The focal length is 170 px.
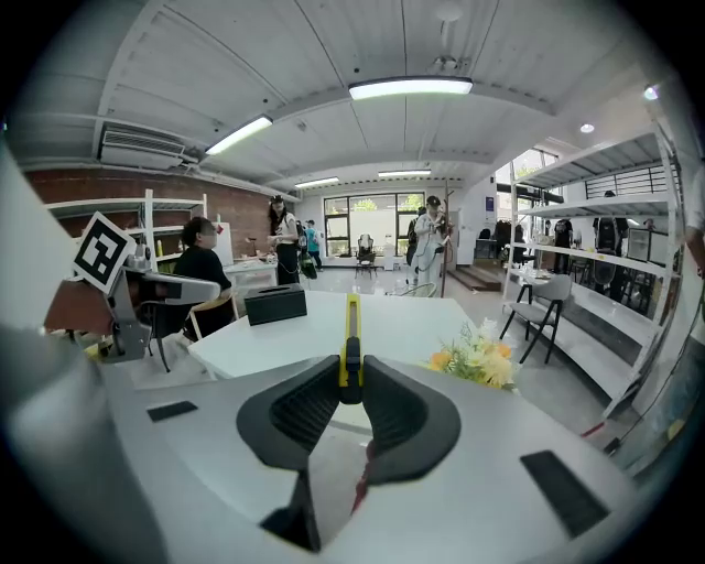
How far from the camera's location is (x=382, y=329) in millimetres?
487

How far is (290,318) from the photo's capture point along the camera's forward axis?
1.817 feet

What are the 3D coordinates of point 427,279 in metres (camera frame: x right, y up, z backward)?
(1.073, -0.005, -2.332)

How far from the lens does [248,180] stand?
150.70 inches

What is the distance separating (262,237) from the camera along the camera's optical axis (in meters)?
4.395

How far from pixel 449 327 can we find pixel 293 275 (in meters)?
1.889

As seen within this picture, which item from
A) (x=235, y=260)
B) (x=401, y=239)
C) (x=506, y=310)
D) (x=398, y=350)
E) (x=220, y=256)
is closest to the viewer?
(x=398, y=350)

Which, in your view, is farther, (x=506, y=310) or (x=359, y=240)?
(x=359, y=240)

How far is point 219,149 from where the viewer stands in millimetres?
1638

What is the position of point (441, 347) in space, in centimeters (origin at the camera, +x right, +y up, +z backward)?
(22.0, -17.5, -38.0)

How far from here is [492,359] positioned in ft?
0.667

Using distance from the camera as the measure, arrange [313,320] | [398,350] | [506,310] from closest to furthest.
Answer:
[398,350], [313,320], [506,310]

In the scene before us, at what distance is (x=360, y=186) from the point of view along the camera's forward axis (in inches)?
190.63

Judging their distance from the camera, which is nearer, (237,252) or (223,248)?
(223,248)

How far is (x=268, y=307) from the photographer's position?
51.1 centimetres

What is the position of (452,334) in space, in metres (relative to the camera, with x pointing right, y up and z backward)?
(0.281, -0.160, -0.429)

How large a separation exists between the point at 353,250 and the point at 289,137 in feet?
11.843

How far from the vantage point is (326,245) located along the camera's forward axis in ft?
17.868

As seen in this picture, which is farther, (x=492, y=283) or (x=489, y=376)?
(x=492, y=283)

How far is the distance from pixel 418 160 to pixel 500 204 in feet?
11.654

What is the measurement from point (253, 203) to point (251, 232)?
2.763ft

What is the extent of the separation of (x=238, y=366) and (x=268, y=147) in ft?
12.193

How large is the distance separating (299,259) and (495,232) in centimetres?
567.3
